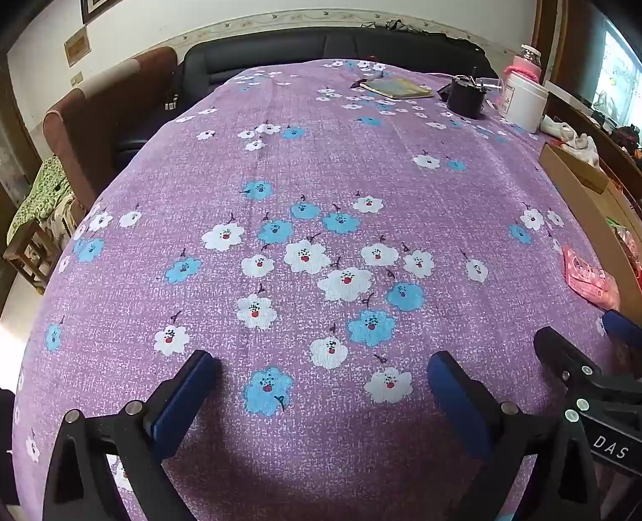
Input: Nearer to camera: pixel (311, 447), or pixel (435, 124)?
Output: Pixel (311, 447).
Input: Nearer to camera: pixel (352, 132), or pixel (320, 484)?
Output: Pixel (320, 484).
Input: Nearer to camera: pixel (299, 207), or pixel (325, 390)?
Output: Pixel (325, 390).
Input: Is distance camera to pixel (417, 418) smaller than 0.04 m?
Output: No.
